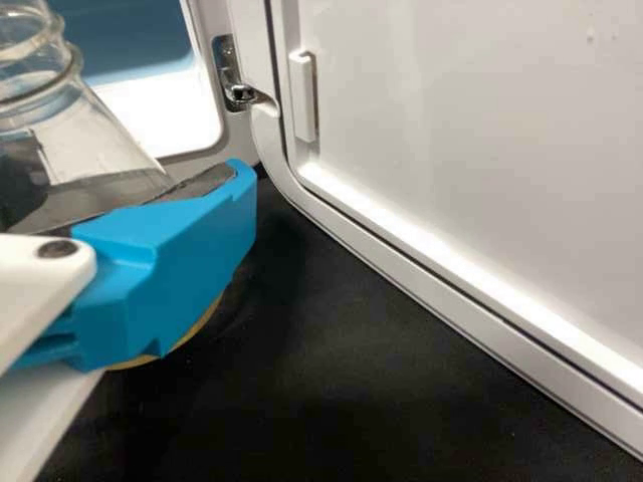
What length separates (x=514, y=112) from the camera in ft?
0.378

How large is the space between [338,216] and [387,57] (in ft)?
0.241

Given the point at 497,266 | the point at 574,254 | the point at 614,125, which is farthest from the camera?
the point at 497,266

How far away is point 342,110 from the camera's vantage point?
165mm

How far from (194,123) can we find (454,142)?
6.16 inches

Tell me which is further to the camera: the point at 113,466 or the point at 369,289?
the point at 369,289

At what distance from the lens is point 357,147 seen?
17.0 centimetres

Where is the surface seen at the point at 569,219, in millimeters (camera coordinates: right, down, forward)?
(66, -5, 119)

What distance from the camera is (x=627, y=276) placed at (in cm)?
11.5

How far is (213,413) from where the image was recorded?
0.167m

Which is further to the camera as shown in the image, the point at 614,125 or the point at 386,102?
the point at 386,102

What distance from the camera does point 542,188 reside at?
4.74 inches

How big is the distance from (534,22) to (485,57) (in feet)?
0.048

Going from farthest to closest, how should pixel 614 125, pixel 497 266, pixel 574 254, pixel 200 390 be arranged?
pixel 200 390 → pixel 497 266 → pixel 574 254 → pixel 614 125

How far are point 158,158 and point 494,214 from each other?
0.544ft

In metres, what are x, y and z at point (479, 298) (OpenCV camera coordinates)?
(0.054, 0.021, 0.152)

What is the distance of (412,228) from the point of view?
0.547ft

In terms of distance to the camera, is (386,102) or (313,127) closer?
(386,102)

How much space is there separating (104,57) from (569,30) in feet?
0.933

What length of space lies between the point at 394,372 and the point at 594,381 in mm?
68

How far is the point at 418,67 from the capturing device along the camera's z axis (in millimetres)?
131

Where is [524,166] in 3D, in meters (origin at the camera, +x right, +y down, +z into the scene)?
(0.055, -0.020, 0.121)

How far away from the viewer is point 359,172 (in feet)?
0.578
